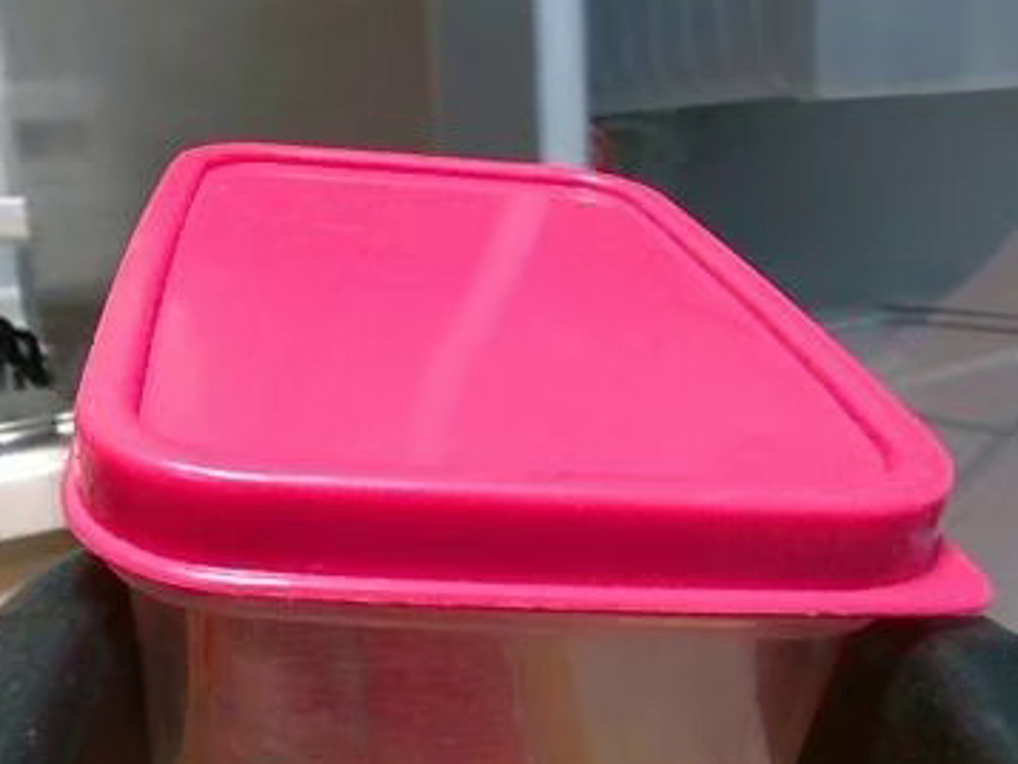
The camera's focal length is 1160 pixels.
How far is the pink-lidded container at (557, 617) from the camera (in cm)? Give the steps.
Real size ≈ 5.3 cm
Edge pixels: (141, 617), (922, 617)
Size in the image = 922 − 141 = 781 px
Depth = focal length × real size / size in the image = 1160 × 5.3 / 781 = 7.9 cm
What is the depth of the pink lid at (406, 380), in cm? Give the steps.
Real size ≈ 6.3 cm
Edge pixels: (88, 361), (908, 412)
Size in the image = √((908 − 88)² + (412 − 361)²) = 822 px
Depth = focal length × real size / size in the image = 1160 × 6.3 / 822 = 8.9 cm
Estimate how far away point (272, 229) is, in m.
0.13
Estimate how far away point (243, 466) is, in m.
0.07
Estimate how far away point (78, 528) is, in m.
0.08
